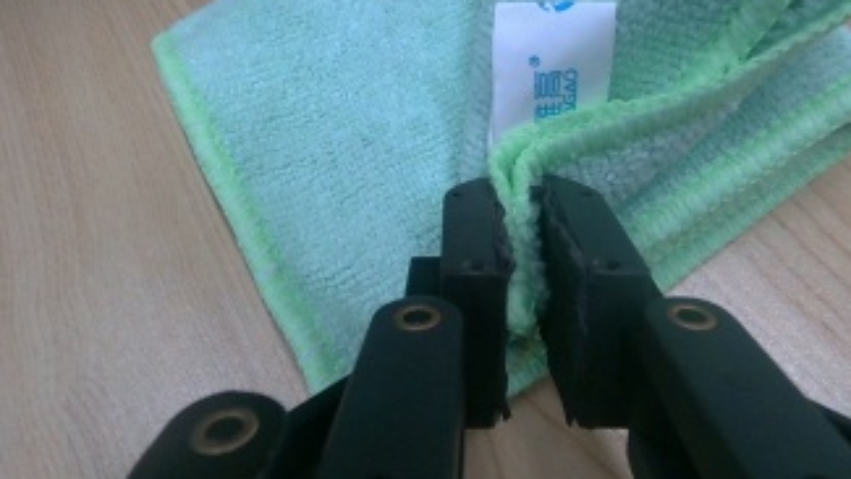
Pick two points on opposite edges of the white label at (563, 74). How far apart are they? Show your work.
Physical size ≈ 2.1 cm
Endpoints: (493, 71), (608, 77)
Apparent size = √((608 − 493)² + (77 − 71)²) = 115 px
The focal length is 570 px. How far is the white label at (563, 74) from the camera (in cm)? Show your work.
Depth = focal length × physical size ÷ apparent size = 570 × 2.1 ÷ 115 = 10.4 cm
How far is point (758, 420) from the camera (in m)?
0.05
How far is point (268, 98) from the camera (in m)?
0.15
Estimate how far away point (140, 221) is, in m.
0.14
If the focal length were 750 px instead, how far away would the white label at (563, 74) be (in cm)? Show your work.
Depth = focal length × physical size ÷ apparent size = 750 × 2.1 ÷ 115 = 13.7 cm
